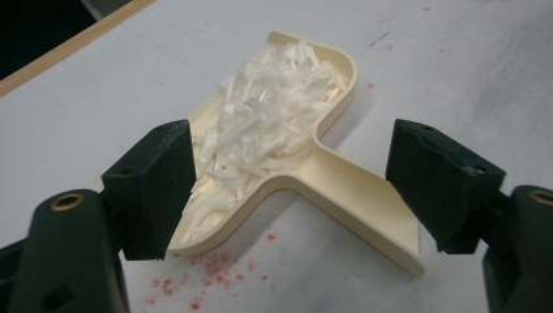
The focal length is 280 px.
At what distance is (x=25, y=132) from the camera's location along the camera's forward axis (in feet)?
0.849

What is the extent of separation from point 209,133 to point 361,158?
98 mm

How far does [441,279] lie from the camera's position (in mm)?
127

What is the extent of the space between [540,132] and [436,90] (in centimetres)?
5.9

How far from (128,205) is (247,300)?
0.297ft

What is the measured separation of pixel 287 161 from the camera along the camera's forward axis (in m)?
0.174

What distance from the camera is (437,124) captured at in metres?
0.171

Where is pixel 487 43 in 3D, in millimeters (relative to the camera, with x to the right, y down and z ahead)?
(149, -80, 198)

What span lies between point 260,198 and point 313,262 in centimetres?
4.5

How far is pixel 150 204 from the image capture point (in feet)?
0.250

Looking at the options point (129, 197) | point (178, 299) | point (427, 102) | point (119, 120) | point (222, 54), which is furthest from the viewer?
point (222, 54)

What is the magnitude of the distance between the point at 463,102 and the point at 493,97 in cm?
1.7

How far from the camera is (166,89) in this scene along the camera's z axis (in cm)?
25.0

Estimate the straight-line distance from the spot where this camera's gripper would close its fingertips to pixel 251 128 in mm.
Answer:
57

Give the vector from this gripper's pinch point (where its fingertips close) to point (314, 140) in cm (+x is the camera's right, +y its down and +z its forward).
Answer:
(1.7, -0.5, 5.6)

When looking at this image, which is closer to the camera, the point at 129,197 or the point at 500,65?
the point at 129,197

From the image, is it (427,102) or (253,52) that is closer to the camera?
(427,102)

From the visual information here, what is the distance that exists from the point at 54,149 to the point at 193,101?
12.6 centimetres

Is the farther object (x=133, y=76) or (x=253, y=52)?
(x=133, y=76)

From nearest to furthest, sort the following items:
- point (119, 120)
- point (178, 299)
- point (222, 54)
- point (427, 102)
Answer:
point (178, 299)
point (427, 102)
point (119, 120)
point (222, 54)

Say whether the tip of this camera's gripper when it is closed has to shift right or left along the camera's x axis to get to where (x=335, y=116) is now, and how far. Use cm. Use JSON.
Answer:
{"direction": "right", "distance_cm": 3.3}

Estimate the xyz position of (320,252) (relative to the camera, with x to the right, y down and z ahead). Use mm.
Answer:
(22, 49, 144)

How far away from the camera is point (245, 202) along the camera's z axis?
0.150 m

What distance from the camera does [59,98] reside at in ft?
0.918

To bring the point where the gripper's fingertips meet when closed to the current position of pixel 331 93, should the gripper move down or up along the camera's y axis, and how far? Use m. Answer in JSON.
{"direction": "up", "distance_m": 0.039}

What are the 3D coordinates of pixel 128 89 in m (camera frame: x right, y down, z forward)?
(-0.138, -0.063, 0.263)

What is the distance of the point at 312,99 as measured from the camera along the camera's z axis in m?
0.183
